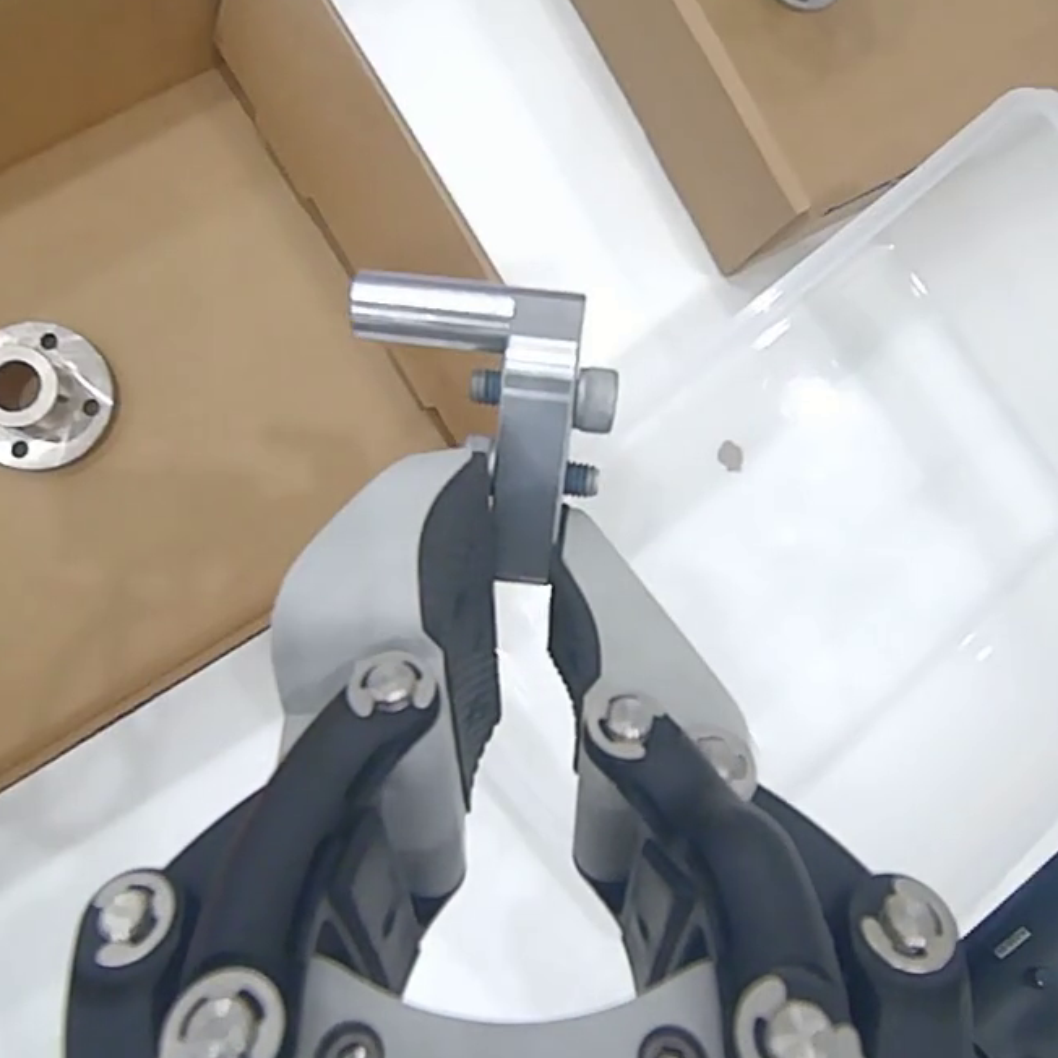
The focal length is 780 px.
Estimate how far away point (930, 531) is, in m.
0.354
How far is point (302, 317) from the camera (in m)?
0.314
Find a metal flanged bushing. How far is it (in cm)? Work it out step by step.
Position in the image: (30, 383)
Opposite edges: (34, 322), (34, 469)
Size in pixels = 469 - 322 = 147 px
Real size ≈ 5.7 cm
Depth = focal length * real size / size in pixels = 780 * 5.7 / 147 = 30.2 cm
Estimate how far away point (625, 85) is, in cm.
32.7
